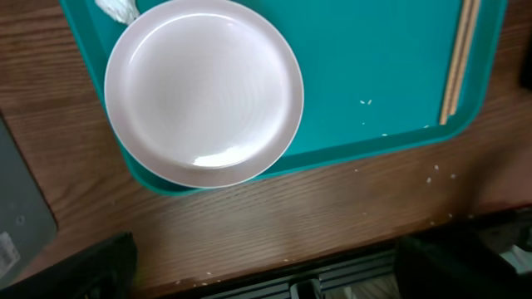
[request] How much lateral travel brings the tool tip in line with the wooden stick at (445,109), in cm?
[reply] right by 21.8
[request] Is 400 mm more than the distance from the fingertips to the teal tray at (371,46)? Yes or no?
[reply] yes
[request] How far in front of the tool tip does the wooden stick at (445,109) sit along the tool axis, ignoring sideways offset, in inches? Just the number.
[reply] 9.6
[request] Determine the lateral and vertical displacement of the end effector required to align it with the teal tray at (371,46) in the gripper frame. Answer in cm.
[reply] right by 11.1, up by 4.6
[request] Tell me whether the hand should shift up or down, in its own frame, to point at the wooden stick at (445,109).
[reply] down
